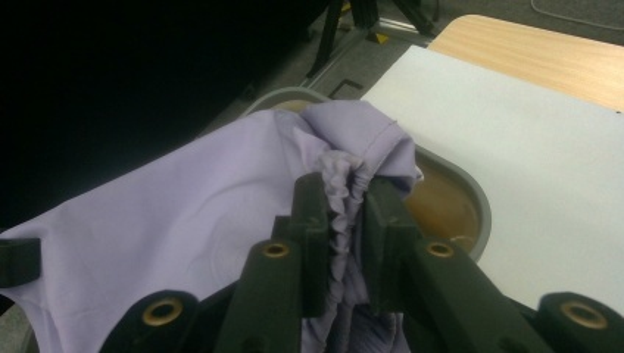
Query: please estimate depth for the gathered elastic waistband at <346, 194>
In mm, please. Answer in a sentence.
Result: From where the picture was taken, the gathered elastic waistband at <346, 194> is about 95 mm away.
Query: please estimate depth for the point at <203, 169>
In mm, please. Answer in a sentence.
Result: From where the picture was taken, the point at <203, 169> is about 198 mm away.
Query: please estimate depth for the point at <100, 140>
In mm, please. Answer in a sentence.
Result: From where the picture was taken, the point at <100, 140> is about 962 mm away.
Query: please estimate depth for the point at <309, 224>
In mm, please. Answer in a sentence.
Result: From where the picture was taken, the point at <309, 224> is about 78 mm away.
Query: please estimate depth for the point at <37, 149>
In mm, please. Answer in a sentence.
Result: From where the picture was taken, the point at <37, 149> is about 852 mm away.
Query: please estimate depth for the point at <118, 302>
In mm, please. Answer in a sentence.
Result: From where the picture was taken, the point at <118, 302> is about 160 mm away.
